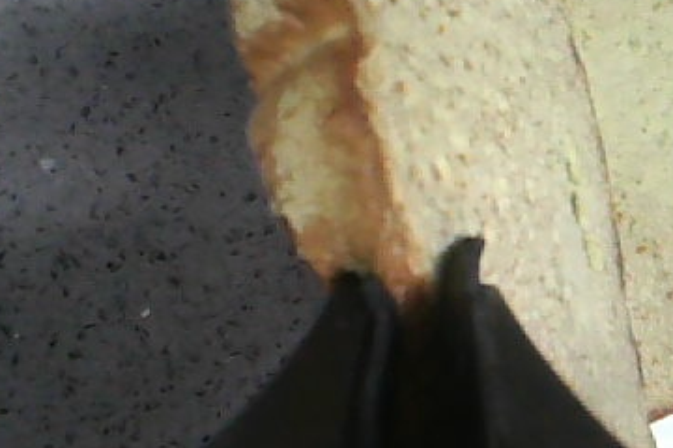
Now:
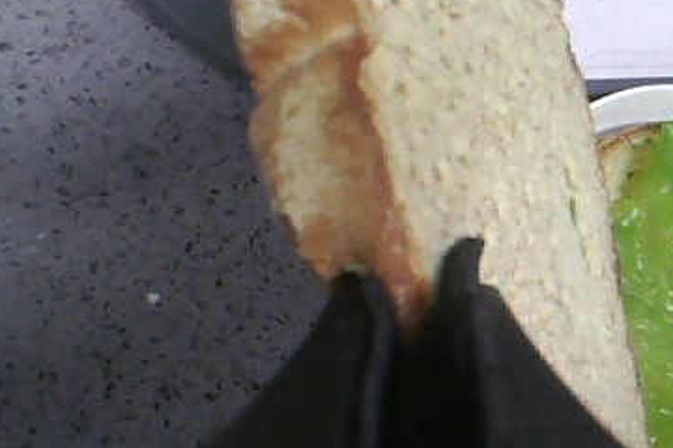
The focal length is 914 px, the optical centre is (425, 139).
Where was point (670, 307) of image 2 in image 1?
hidden
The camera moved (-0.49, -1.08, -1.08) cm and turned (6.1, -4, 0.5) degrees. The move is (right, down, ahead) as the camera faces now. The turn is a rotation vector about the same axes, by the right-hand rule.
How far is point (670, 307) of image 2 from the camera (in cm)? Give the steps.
In image 1: hidden, so can't triangulate
Depth: about 27.0 cm
